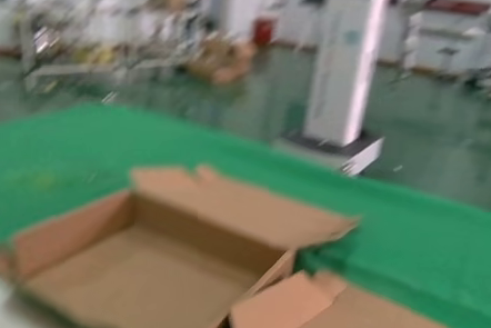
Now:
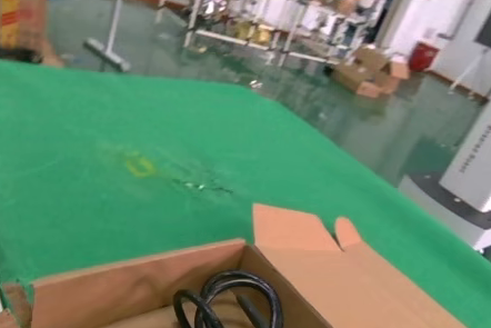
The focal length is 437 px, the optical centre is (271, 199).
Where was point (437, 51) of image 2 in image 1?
[275, 21]
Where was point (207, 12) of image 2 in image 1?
[38, 51]
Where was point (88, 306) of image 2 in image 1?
[46, 249]
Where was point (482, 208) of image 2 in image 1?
[344, 142]
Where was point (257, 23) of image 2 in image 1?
[96, 46]
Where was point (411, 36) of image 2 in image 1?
[247, 14]
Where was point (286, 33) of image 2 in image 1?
[128, 47]
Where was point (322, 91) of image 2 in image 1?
[184, 90]
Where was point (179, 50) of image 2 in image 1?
[24, 96]
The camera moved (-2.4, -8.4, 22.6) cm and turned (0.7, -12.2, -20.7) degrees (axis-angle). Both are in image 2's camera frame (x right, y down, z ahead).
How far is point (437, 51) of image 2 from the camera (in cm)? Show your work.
Same point in image 1: (275, 21)
Lens distortion: small
With the camera's turn undone = (275, 21) rotated by (-0.7, 12.2, 20.7) degrees = (432, 50)
Disparity in x = 432 - 437 = -5 px, too small to triangulate
Depth ~ 653.1 cm
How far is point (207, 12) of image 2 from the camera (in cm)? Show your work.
Same point in image 1: (38, 51)
Lens distortion: small
With the camera's turn undone = (38, 51) rotated by (-0.7, 12.2, 20.7) degrees = (205, 16)
Disparity in y = 16 - 12 = 4 px, too small to triangulate
Depth ~ 456.0 cm
